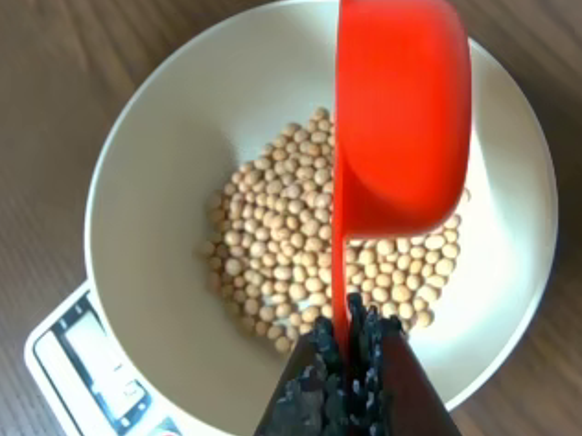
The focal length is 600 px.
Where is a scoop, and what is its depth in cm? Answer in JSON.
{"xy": [402, 59], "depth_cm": 10.6}
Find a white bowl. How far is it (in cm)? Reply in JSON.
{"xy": [247, 81], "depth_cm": 26.6}
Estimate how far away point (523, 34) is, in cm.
33.7
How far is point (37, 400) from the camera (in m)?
0.30
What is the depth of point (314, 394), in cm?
7.8
